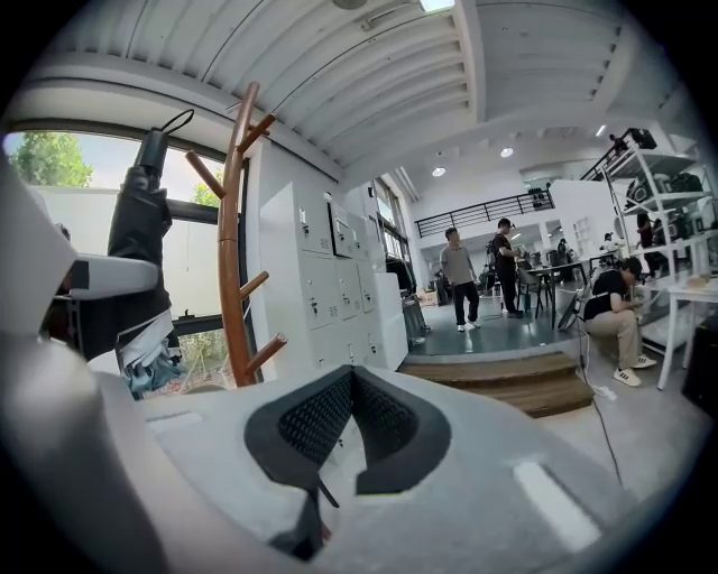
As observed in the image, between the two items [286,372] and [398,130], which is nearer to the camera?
[286,372]

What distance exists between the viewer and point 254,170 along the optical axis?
4.004ft

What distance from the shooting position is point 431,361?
172.5 centimetres

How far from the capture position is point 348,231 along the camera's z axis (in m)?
1.329

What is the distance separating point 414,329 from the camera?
230.4cm

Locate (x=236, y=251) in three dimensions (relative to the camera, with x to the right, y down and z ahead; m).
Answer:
(-0.192, -0.052, 0.235)

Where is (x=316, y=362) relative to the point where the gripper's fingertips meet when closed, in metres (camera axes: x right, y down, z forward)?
(-0.209, 0.373, 0.758)

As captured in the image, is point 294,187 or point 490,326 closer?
point 294,187

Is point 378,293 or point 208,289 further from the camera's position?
point 378,293

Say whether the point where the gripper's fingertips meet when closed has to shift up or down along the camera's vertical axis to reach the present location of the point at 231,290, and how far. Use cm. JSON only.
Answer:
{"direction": "up", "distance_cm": 4.3}

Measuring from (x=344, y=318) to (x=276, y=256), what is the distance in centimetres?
60.0

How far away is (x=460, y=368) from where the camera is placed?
1.456 meters

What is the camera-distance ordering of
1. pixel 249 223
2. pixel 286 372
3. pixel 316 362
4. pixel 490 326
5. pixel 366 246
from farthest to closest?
pixel 490 326 > pixel 366 246 > pixel 249 223 > pixel 286 372 > pixel 316 362

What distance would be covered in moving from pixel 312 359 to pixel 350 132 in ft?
7.402

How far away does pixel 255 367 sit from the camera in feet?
0.695

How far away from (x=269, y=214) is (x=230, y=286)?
3.356 ft

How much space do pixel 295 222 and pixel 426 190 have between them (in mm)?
5559

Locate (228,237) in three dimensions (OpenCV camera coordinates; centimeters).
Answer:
(-20.0, -7.4, 22.3)

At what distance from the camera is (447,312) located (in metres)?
3.677

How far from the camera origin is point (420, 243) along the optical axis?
516.5cm

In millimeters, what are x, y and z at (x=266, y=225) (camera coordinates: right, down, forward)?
(-621, -405, 1057)

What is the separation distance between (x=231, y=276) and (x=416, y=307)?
2.713 meters

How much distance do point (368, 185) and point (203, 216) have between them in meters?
2.972

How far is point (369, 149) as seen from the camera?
6.087 ft

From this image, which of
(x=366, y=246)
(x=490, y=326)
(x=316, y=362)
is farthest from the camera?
(x=490, y=326)

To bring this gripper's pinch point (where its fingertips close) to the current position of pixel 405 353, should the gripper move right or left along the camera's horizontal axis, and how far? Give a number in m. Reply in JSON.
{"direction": "right", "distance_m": 0.570}

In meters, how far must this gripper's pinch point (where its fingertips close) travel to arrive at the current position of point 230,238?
0.257
